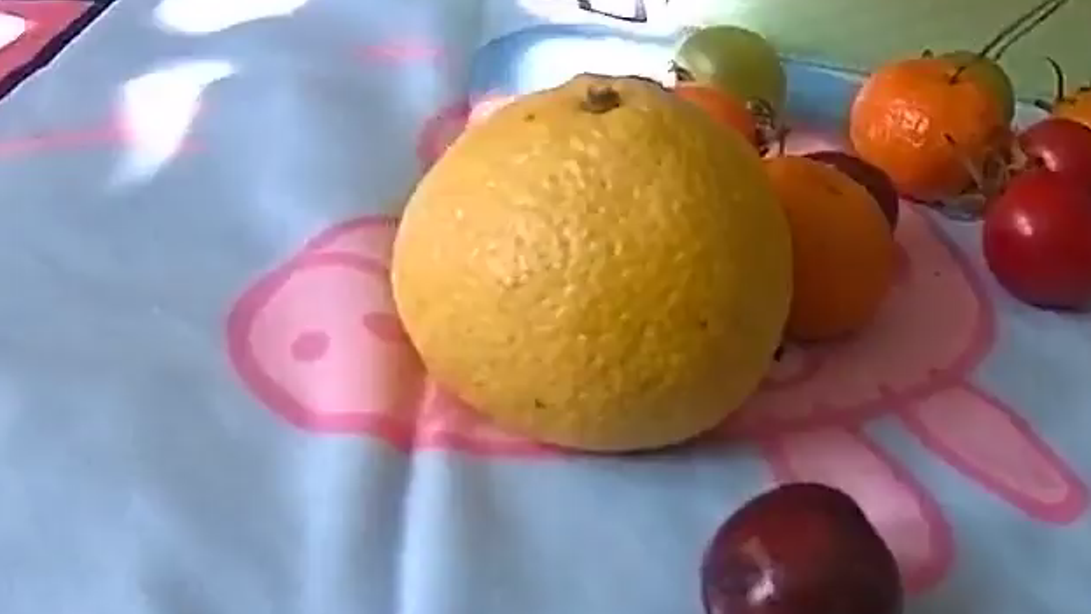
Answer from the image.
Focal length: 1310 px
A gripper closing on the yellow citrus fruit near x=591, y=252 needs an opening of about 0.064 m.
